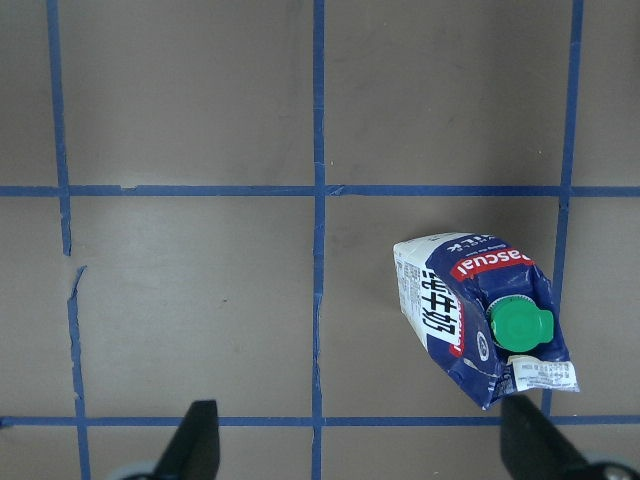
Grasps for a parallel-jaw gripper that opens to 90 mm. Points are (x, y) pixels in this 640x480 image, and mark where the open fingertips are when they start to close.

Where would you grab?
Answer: [[447, 382], [563, 300]]

